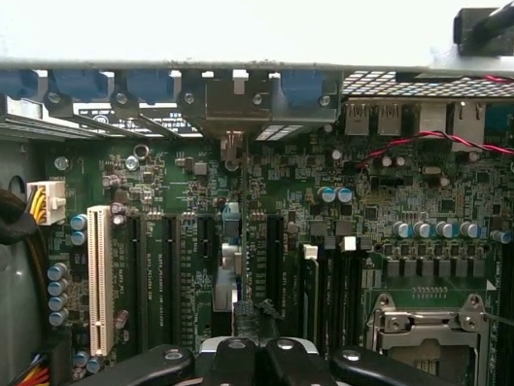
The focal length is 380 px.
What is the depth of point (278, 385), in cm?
9.3
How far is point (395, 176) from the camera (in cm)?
22.6
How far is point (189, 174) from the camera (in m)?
0.23
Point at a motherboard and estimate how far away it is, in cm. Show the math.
Position in the image: (368, 238)
Endpoints: (50, 234), (505, 252)
Span in the image = √((505 − 50)² + (252 − 234)²) = 455 px
Actual span ≈ 27.6 cm
Depth = focal length × actual span / span in the image = 380 × 27.6 / 455 = 23.1 cm
